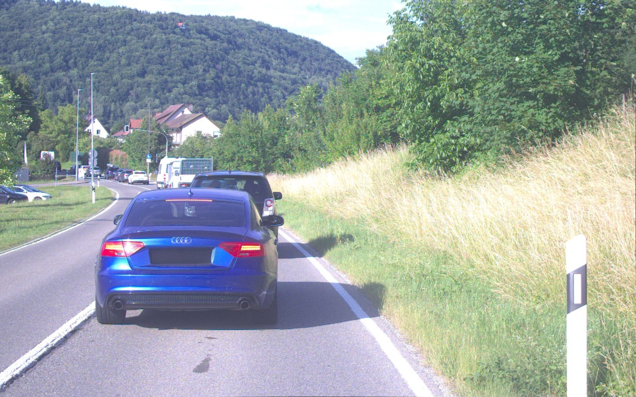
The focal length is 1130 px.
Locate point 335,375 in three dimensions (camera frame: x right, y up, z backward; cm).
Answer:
(15, -138, -872)

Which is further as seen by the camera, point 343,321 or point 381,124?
point 381,124

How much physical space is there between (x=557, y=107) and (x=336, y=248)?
8.22 meters

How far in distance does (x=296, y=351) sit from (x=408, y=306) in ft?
9.06

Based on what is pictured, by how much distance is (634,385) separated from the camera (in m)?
6.91

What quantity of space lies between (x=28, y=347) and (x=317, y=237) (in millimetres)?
16440

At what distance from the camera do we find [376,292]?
14759 mm

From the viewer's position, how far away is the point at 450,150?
3521cm

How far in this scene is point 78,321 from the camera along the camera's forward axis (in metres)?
11.7

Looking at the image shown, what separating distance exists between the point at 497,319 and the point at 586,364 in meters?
3.38

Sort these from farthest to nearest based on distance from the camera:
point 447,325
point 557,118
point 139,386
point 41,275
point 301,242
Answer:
point 557,118
point 301,242
point 41,275
point 447,325
point 139,386

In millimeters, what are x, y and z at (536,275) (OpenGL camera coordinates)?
(2642, -962, -13622)

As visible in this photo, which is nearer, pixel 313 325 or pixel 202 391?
pixel 202 391

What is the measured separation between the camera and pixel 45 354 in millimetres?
9638

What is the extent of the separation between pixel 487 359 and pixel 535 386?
0.81m

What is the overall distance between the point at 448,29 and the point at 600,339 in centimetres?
2759

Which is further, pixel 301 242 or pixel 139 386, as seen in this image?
pixel 301 242

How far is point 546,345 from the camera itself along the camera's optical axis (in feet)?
28.3

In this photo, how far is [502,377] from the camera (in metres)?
7.73

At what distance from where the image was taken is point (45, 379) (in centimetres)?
857

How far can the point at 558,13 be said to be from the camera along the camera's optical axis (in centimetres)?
2609

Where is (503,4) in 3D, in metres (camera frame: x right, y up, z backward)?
(4.69, 4.71, -28.29)

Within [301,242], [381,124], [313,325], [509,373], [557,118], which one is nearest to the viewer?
[509,373]
